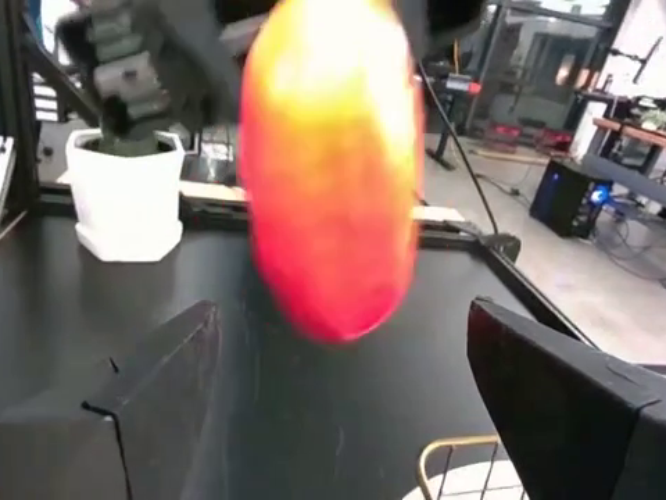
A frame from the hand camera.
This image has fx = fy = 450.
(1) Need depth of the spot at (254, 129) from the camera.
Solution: Approx. 121 millimetres.
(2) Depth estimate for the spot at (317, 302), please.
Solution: Approx. 140 millimetres.
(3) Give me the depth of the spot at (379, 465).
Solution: Approx. 361 millimetres.
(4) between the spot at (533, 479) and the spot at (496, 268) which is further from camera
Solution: The spot at (496, 268).
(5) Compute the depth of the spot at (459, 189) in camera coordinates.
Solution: Approx. 3881 millimetres.
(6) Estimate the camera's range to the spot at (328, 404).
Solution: Approx. 406 millimetres.
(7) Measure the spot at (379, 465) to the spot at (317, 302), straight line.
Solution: Approx. 273 millimetres.
